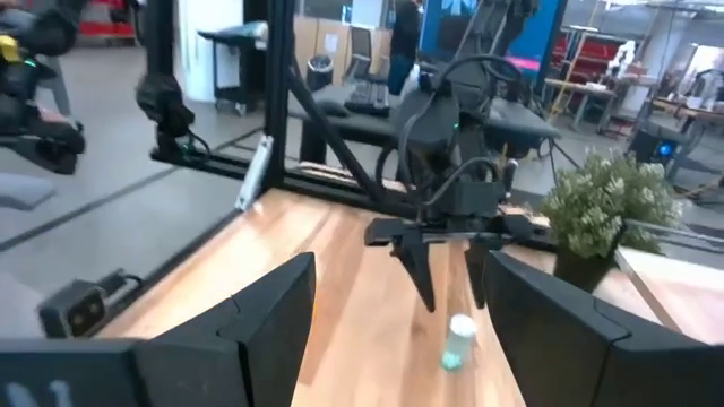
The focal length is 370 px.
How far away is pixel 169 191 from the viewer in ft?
7.774

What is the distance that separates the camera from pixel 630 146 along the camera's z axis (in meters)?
4.563

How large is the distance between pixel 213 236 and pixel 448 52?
1038 mm

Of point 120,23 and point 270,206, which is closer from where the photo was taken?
point 270,206

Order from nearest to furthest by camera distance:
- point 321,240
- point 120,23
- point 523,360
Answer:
1. point 523,360
2. point 321,240
3. point 120,23

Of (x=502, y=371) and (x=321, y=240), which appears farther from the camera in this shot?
(x=321, y=240)

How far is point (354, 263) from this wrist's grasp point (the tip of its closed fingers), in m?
0.457

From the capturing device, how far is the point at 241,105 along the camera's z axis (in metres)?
3.776

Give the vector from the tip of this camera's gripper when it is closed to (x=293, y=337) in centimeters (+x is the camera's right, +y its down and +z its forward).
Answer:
(-2.7, 1.2, -2.3)

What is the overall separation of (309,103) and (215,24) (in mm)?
3660

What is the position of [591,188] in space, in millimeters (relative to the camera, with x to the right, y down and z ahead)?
(307, -23, 495)

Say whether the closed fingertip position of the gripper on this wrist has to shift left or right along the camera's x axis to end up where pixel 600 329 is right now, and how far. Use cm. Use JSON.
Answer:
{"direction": "right", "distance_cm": 2.9}

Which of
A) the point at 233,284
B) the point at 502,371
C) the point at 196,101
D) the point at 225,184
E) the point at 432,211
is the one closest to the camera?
the point at 432,211

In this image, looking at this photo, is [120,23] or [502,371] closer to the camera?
[502,371]

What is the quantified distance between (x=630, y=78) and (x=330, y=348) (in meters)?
5.517

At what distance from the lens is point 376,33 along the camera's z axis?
4.587 metres

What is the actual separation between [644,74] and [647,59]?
0.544ft

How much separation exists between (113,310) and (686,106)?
572.8 cm

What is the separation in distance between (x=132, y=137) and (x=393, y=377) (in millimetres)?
3427

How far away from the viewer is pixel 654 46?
4285mm

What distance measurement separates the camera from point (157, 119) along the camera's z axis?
0.731 meters

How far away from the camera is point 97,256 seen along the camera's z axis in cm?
170.9

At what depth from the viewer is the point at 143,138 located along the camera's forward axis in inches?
121.28

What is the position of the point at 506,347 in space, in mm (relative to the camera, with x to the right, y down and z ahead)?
(36, 36, 93)

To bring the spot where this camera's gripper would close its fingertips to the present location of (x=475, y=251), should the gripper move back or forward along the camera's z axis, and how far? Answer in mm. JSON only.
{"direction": "forward", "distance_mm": 313}

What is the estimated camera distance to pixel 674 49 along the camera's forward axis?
4215 mm

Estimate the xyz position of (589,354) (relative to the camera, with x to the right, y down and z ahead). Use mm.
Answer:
(39, 26, 63)
